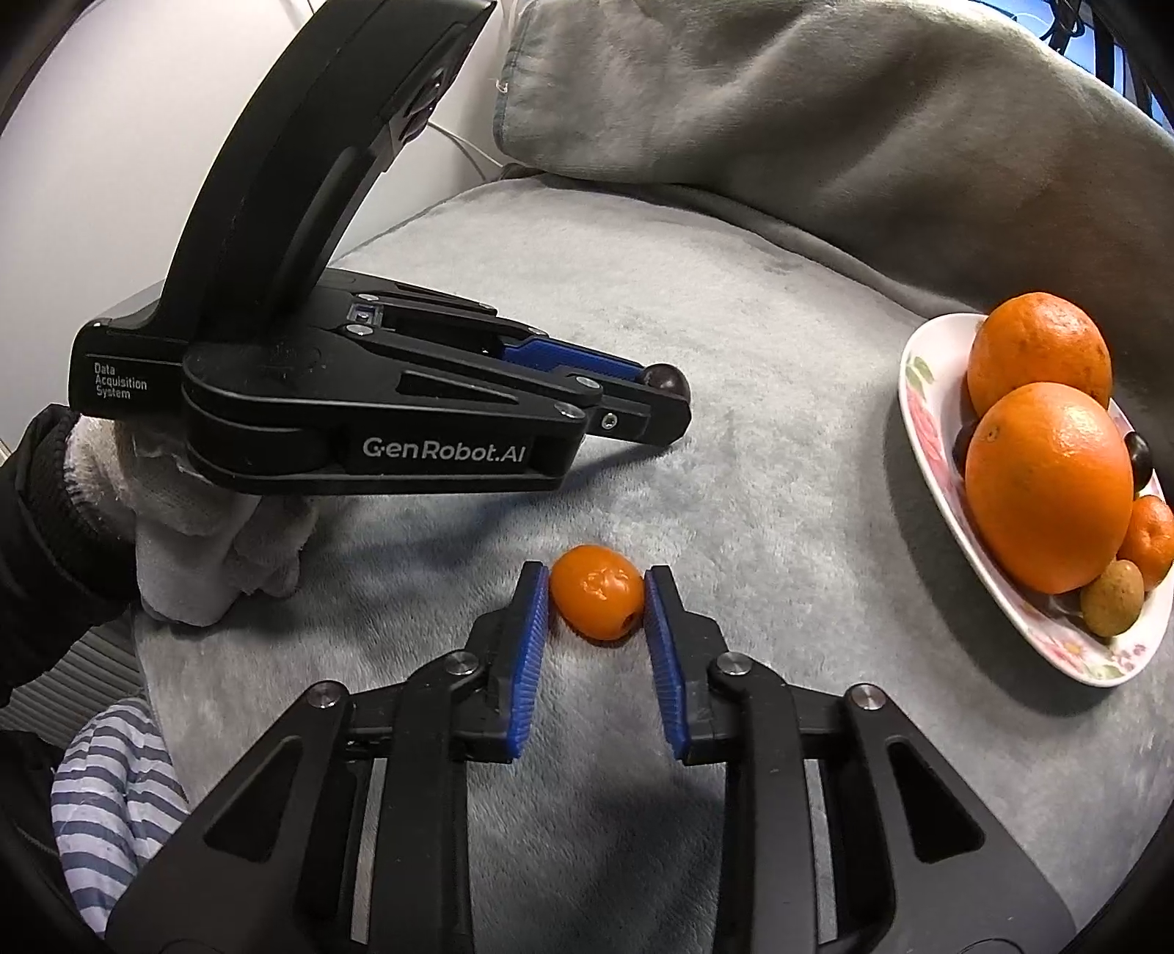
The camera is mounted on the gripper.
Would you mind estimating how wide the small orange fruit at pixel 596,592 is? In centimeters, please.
3.0 centimeters
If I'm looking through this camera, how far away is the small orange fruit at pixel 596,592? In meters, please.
0.116 meters
